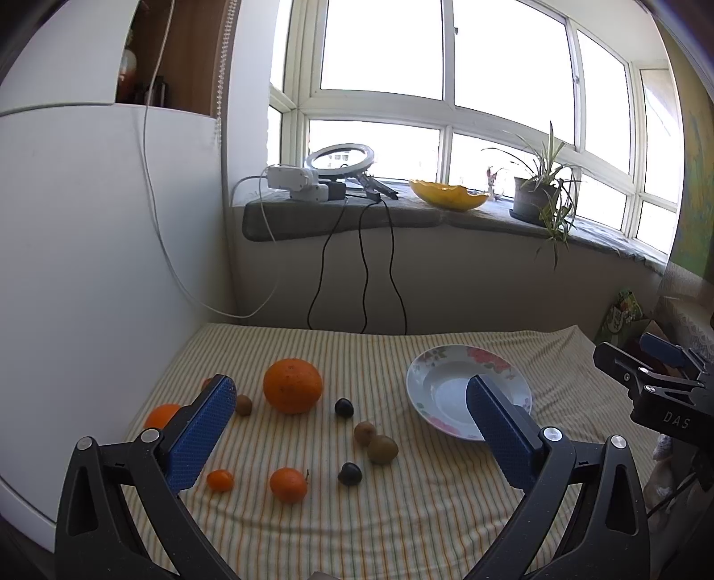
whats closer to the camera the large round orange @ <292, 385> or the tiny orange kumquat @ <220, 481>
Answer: The tiny orange kumquat is closer to the camera.
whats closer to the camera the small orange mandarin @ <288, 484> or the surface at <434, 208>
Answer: The small orange mandarin @ <288, 484> is closer to the camera.
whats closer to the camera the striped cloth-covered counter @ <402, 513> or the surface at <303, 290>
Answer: The striped cloth-covered counter @ <402, 513> is closer to the camera.
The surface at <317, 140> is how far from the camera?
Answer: The camera is 114.3 cm from the surface at <317, 140>.
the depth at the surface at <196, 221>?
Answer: It's about 42.7 cm away.
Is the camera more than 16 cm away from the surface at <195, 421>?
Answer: No
